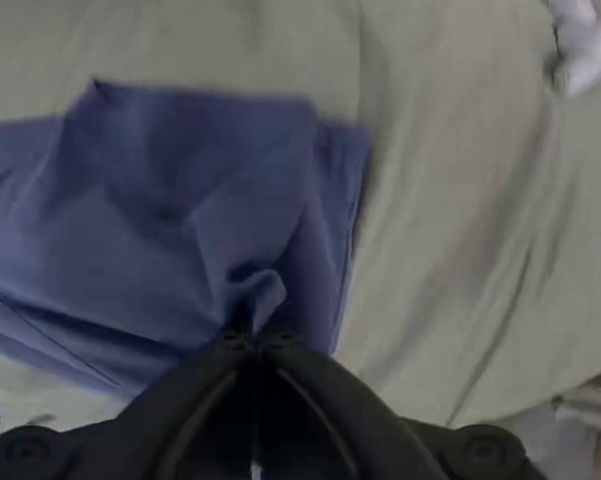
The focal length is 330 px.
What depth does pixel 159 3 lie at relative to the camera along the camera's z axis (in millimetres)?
221

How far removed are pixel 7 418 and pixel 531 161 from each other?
0.414 metres

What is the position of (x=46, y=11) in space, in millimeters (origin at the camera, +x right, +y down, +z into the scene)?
(-275, -243, 222)

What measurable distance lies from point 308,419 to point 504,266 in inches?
6.46

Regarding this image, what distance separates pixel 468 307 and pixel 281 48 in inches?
8.33

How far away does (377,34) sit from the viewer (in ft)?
0.719

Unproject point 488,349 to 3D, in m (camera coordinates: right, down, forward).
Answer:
(0.110, 0.066, 0.170)

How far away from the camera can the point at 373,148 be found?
7.66 inches

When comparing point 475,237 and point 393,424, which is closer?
point 393,424

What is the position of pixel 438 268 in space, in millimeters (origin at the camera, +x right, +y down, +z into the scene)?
(79, 18, 180)

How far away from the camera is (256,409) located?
0.094 metres

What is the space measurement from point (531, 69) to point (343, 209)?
0.230 metres

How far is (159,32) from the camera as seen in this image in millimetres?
211

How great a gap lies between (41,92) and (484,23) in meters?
0.406

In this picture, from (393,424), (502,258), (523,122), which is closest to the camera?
(393,424)

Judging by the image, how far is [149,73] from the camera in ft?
0.661

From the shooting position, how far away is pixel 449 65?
8.53 inches

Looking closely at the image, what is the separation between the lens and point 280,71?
20.6 cm

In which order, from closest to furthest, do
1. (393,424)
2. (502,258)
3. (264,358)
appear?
(393,424) → (264,358) → (502,258)

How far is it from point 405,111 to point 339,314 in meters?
0.137

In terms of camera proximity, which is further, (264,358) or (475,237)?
(475,237)

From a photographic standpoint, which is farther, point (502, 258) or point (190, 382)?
point (502, 258)

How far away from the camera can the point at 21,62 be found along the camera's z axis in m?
0.205
